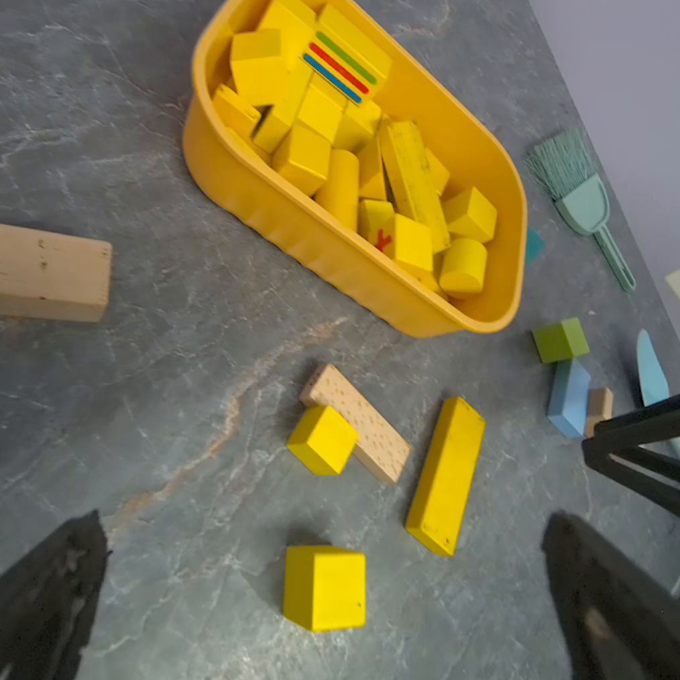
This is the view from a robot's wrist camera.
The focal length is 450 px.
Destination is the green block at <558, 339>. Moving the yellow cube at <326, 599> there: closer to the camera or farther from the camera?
farther
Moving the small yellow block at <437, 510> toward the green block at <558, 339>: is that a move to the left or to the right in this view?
right
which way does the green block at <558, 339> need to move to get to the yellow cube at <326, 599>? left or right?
left
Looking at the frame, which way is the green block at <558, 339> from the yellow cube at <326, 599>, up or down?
up
